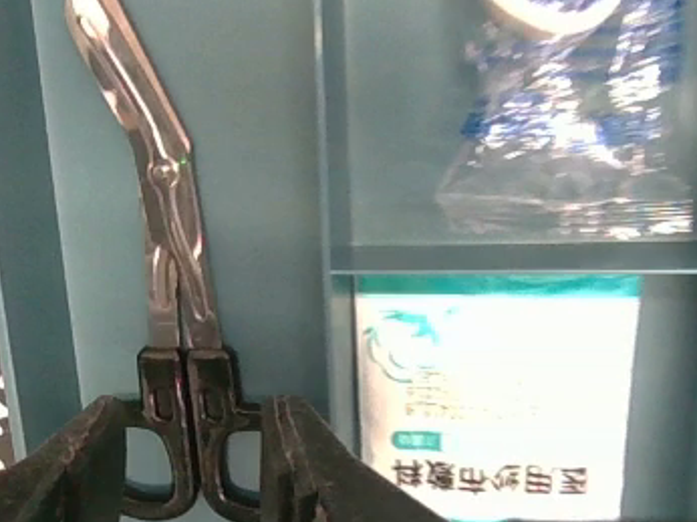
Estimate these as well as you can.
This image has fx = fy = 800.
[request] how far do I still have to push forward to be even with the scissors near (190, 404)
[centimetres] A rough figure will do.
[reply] 3
